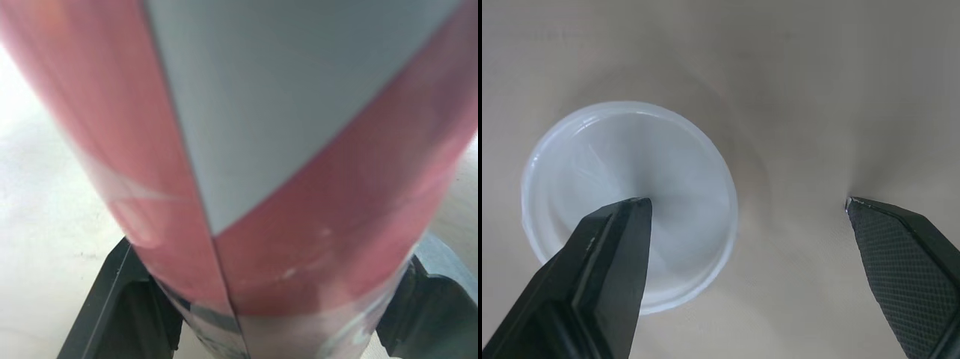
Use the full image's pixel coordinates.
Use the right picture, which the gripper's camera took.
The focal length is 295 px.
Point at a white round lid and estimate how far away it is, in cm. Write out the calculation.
Position in the image: (654, 172)
Edges: (533, 150), (732, 251)
Size in the image = sqrt((732 - 533)**2 + (251 - 150)**2) = 223 px
Real size ~ 7.4 cm
Depth = focal length * real size / size in the image = 295 * 7.4 / 223 = 9.8 cm
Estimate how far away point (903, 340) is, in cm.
7.3
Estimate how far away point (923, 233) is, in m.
0.068
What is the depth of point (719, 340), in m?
0.111
